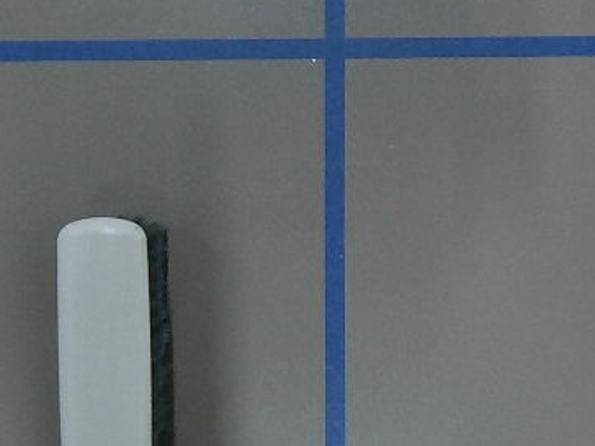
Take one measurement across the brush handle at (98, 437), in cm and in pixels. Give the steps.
Actual size ~ 4.0 cm
Opposite edges: (63, 438), (150, 437)
Size in the image = sqrt((150 - 63)**2 + (438 - 437)**2) = 87 px
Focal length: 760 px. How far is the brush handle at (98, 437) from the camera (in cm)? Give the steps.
Distance = focal length * actual size / size in the image = 760 * 4.0 / 87 = 34.9 cm
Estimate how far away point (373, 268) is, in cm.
37.8
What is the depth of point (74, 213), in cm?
37.8
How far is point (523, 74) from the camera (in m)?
0.377
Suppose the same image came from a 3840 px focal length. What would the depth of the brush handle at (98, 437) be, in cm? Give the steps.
Distance = focal length * actual size / size in the image = 3840 * 4.0 / 87 = 176.6 cm
